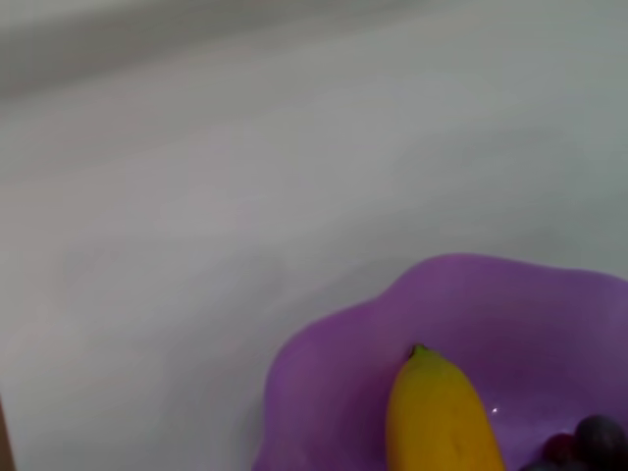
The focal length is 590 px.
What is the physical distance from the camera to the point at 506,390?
258 millimetres

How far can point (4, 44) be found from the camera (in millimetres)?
347

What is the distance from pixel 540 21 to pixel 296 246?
243mm

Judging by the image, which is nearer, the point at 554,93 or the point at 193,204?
the point at 193,204

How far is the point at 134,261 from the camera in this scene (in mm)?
277

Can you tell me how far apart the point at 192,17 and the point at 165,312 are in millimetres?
196

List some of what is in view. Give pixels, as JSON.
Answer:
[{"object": "plate", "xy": [339, 368]}]

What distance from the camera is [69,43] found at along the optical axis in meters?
0.349

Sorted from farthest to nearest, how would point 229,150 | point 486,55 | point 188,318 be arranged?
point 486,55 > point 229,150 > point 188,318

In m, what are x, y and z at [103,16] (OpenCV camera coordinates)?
(-0.131, -0.133, 0.361)

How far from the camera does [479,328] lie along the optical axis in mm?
256

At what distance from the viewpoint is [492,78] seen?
1.190 feet

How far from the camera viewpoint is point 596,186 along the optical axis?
0.324 meters

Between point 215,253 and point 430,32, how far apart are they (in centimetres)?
20.9

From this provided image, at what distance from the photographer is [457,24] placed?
0.388 m

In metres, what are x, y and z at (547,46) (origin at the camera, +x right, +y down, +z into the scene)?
(0.145, -0.122, 0.384)

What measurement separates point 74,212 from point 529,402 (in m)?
0.228

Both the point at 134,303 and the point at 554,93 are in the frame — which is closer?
the point at 134,303
